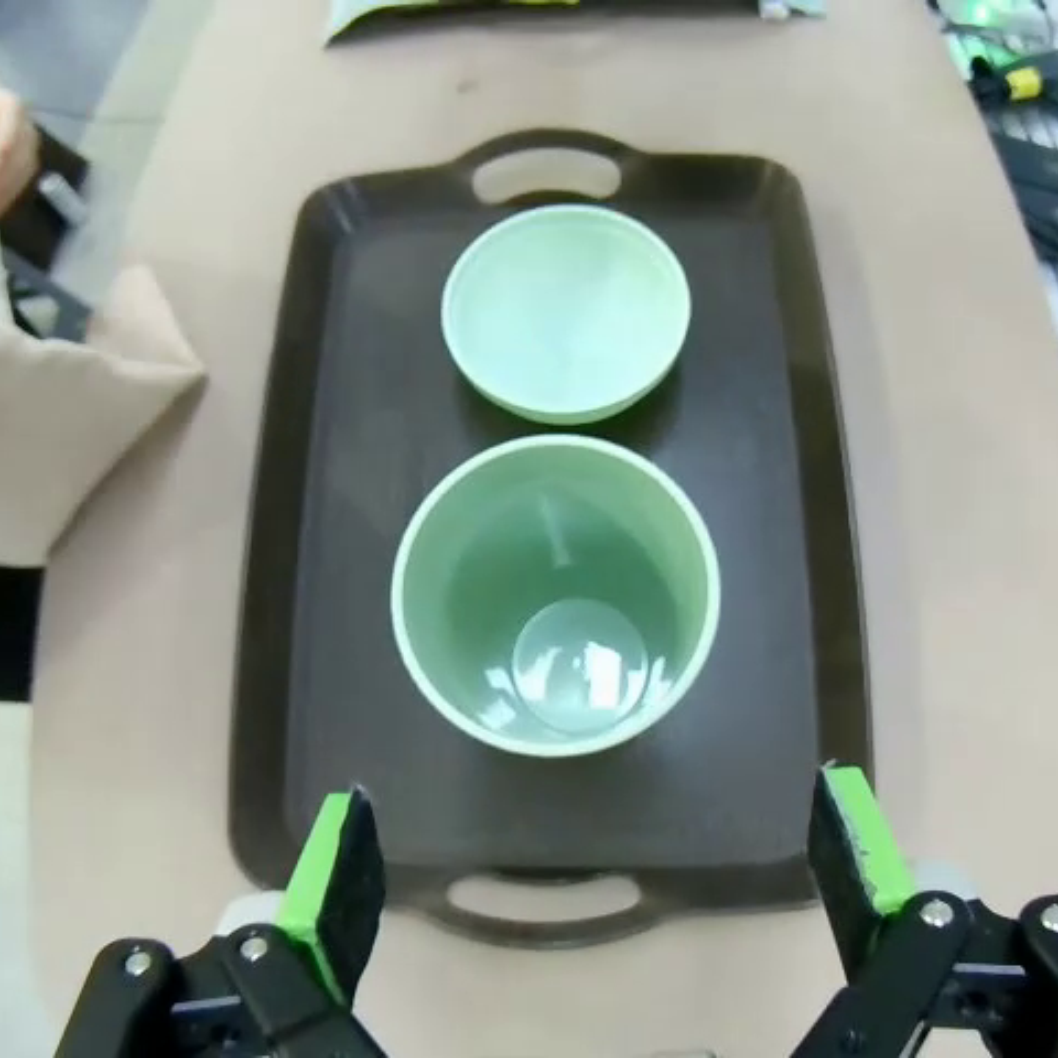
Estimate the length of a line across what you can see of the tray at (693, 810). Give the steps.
Actual size ≈ 28.4 cm
Edge pixels: (249, 526), (852, 549)
Apparent size = sqrt((852 - 249)^2 + (549 - 526)^2) = 603 px
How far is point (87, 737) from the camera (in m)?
0.374
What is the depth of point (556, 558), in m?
0.307
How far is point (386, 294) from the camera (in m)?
0.428
